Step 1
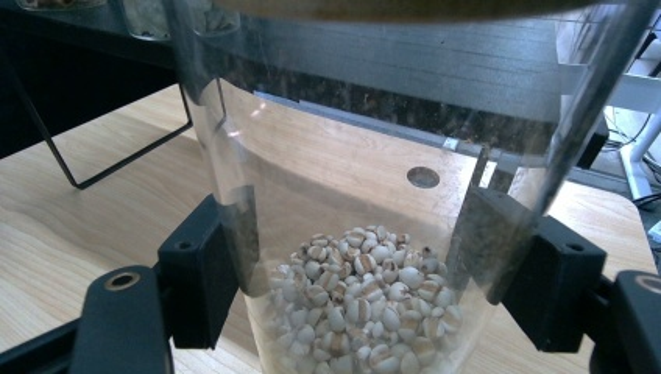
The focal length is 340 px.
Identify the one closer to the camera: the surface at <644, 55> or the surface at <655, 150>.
The surface at <655, 150>
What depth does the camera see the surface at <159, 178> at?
0.5 m
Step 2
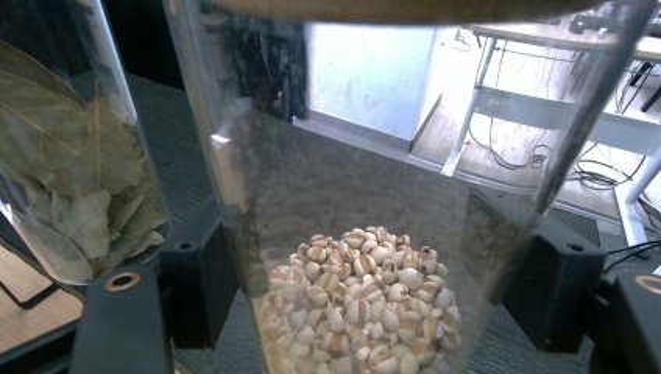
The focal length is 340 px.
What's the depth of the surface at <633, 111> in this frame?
2.4 m
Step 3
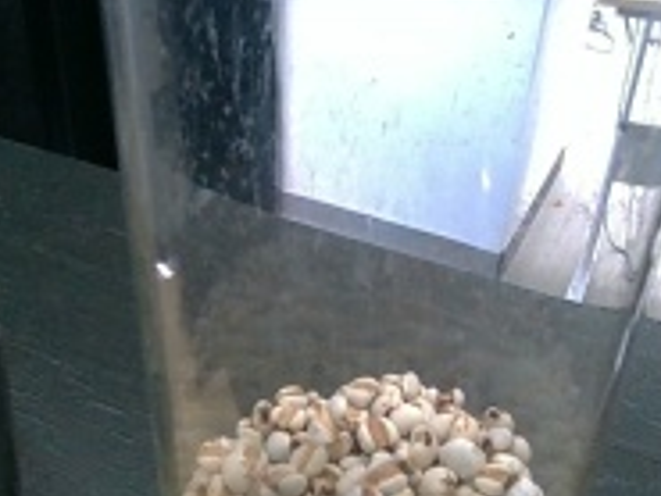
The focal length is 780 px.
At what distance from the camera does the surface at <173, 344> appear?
0.1 m
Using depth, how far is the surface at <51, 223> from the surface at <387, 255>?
0.3 m
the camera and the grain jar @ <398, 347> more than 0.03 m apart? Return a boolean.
True
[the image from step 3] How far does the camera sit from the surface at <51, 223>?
0.3 m
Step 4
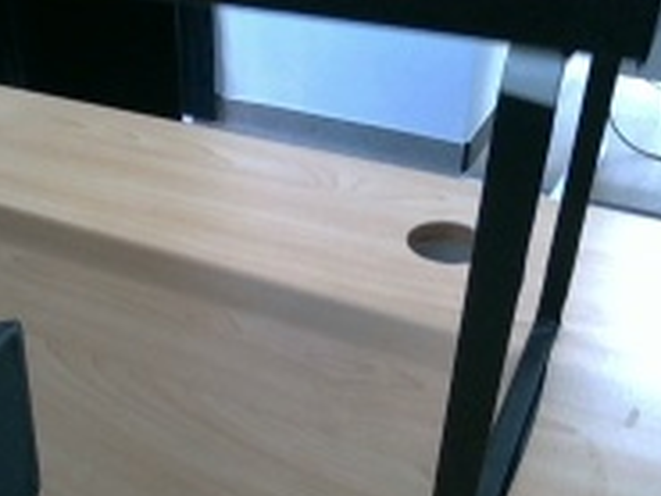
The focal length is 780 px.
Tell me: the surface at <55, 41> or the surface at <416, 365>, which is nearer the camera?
The surface at <416, 365>
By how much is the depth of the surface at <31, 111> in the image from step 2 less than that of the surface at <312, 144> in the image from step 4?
1.8 m
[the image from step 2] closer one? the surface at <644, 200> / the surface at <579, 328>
The surface at <579, 328>
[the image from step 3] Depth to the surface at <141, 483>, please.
0.2 m
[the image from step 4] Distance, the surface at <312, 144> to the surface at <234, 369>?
1.6 m
